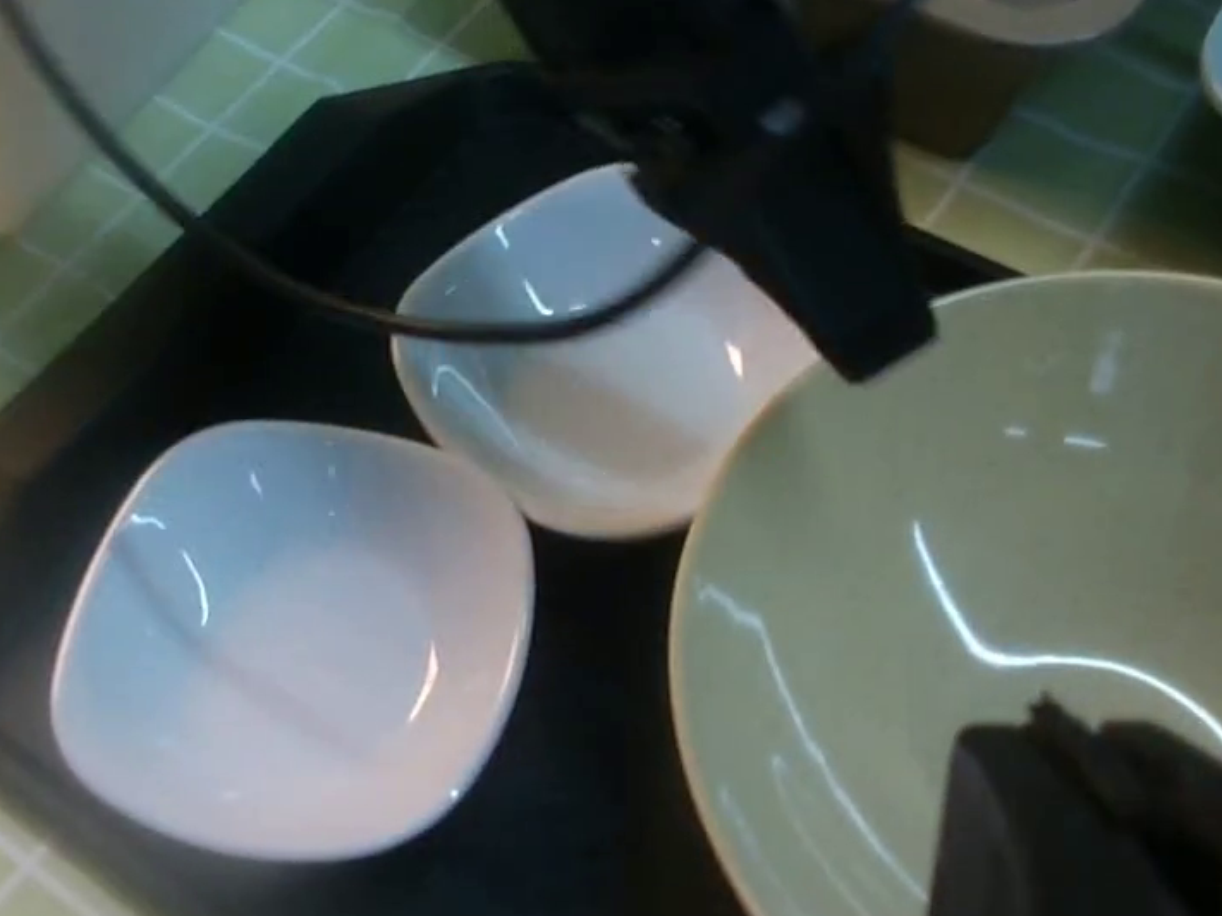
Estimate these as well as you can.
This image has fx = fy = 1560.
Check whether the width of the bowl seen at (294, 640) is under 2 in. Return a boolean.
False
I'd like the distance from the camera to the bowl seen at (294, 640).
457 mm or so.
